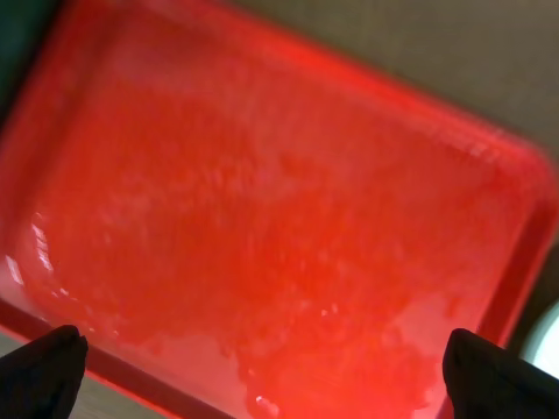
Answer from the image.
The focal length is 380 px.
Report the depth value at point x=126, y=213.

295 mm

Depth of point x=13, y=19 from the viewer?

299 mm

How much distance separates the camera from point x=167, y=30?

303 mm

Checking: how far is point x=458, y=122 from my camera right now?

304 mm

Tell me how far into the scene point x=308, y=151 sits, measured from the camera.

302 mm

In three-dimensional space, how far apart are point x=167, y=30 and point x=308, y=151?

152 mm

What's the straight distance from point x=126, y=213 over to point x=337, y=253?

169 mm

